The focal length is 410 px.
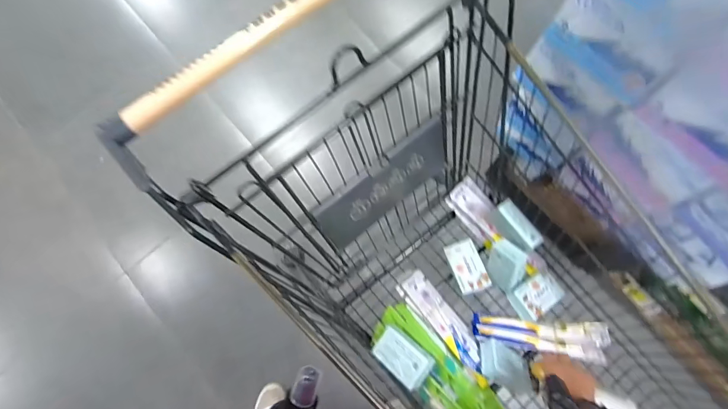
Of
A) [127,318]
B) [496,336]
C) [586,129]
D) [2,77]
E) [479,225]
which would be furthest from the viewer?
[2,77]

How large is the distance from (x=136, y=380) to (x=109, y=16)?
1261 millimetres

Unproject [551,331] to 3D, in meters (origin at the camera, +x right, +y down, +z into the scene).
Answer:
(0.337, 0.227, 0.739)

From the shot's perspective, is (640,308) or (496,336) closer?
(496,336)

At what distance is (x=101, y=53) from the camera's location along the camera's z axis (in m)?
1.460

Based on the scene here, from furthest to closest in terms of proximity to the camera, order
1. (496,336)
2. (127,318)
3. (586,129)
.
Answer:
1. (127,318)
2. (496,336)
3. (586,129)

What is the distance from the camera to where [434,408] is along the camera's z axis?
0.713 metres

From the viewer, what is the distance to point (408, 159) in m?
0.670

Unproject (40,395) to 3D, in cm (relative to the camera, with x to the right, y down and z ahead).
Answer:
(-96.2, 56.8, 122.5)

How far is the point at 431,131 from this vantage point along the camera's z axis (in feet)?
2.174

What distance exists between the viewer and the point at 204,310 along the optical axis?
1288mm

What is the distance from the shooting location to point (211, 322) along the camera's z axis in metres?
1.281

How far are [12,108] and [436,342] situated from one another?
1.599m

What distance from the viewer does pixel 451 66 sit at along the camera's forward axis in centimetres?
59.3

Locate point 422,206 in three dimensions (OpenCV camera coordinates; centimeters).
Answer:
(12.1, 0.4, 85.6)

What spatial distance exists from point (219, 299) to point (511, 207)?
37.02 inches

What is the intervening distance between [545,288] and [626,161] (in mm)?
269

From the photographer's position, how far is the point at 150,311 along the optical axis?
129.9cm

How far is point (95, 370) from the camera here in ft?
4.094

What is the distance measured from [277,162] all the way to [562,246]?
91.0cm

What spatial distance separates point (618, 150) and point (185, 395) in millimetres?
1256

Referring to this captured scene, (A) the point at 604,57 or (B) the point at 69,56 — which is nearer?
(A) the point at 604,57

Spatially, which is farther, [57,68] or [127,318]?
[57,68]
